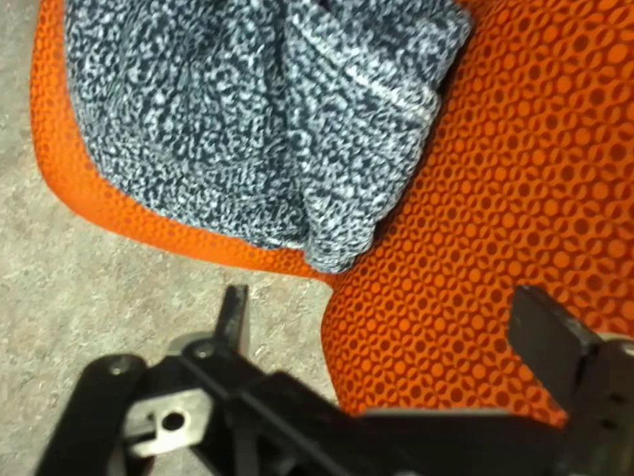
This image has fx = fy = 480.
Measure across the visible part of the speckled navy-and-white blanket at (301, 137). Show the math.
Real span ~ 40.3 cm
Edge pixels: (81, 137), (428, 137)
Span in pixels = 428 - 81 = 347 px
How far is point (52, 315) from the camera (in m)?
1.413
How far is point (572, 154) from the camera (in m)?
0.366
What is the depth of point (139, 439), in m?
0.112
